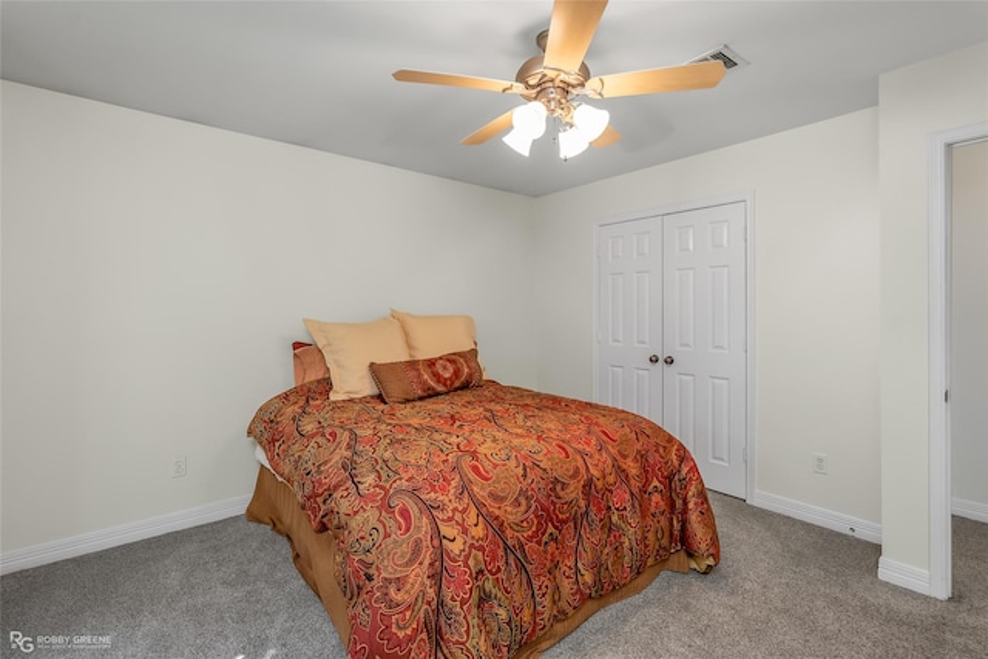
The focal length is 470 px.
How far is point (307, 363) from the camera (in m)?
2.94
